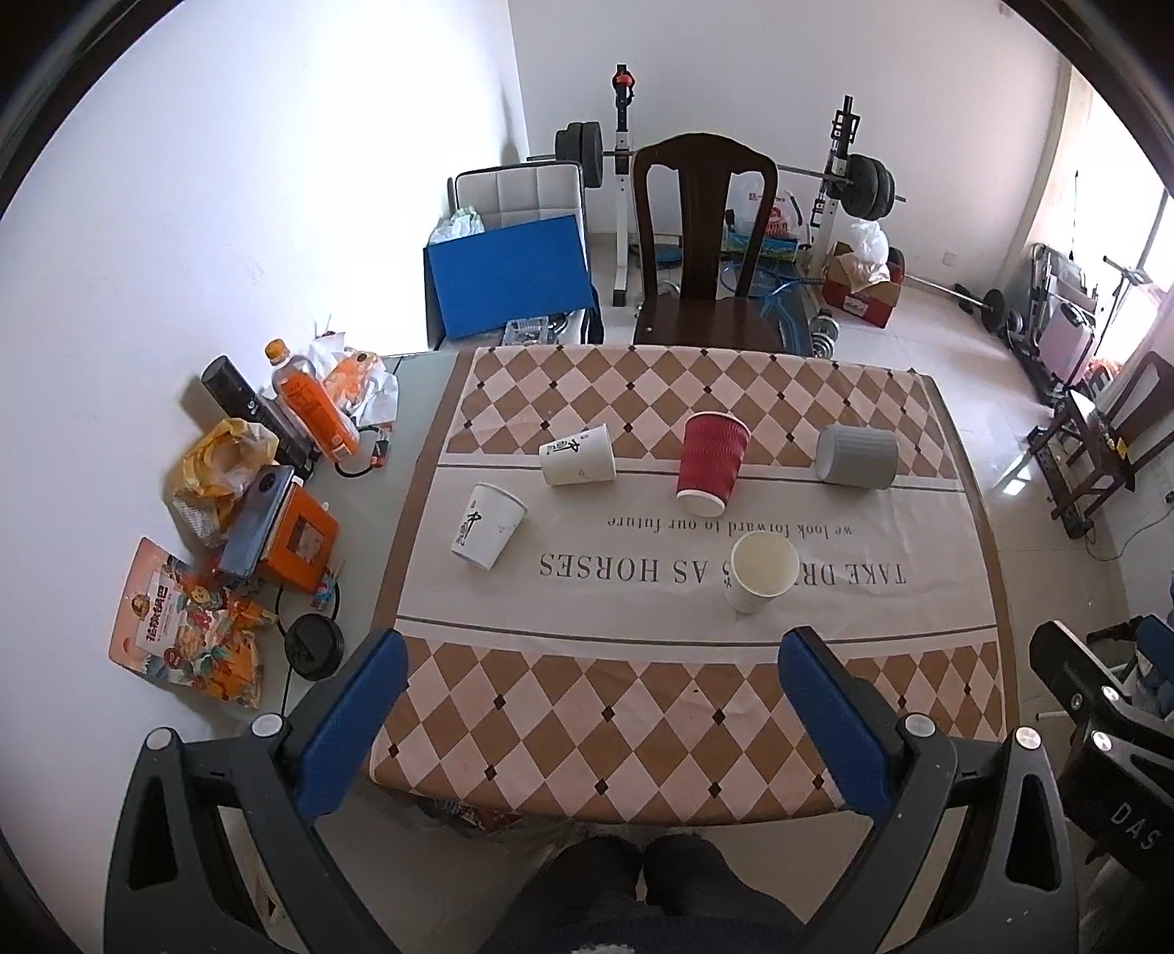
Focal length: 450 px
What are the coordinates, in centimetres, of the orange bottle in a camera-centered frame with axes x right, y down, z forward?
(-40.3, -15.7, 50.6)
